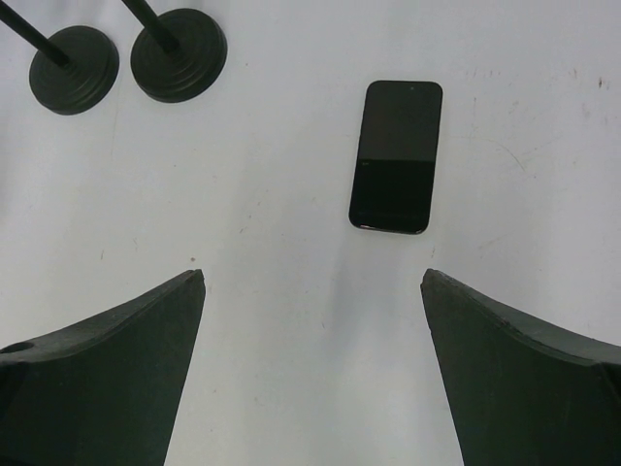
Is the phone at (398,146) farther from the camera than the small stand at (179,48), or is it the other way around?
The small stand.

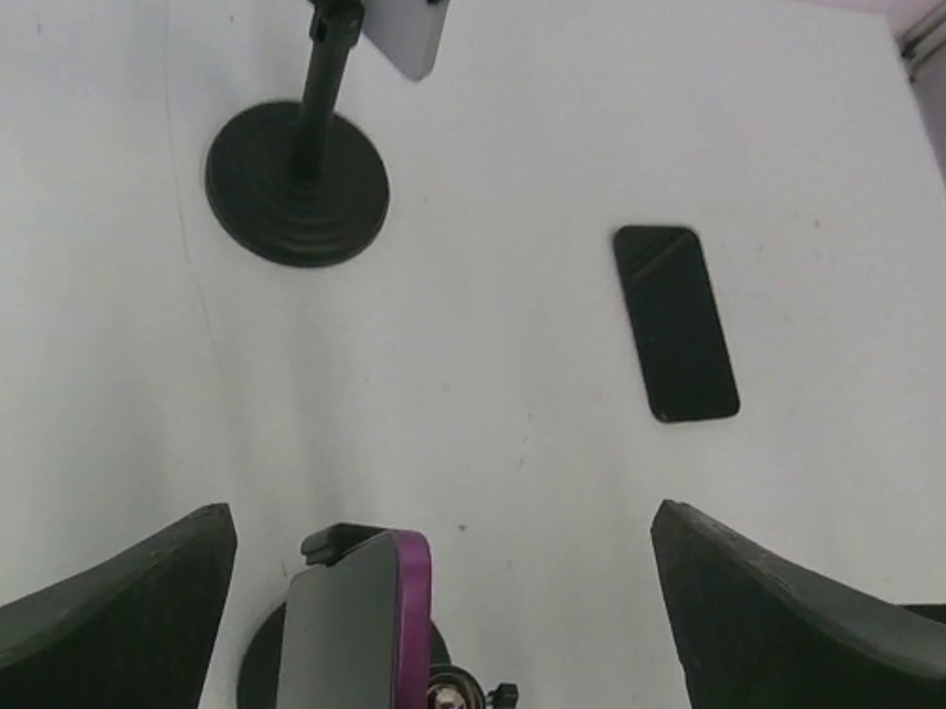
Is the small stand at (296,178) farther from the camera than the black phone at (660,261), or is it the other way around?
The black phone.

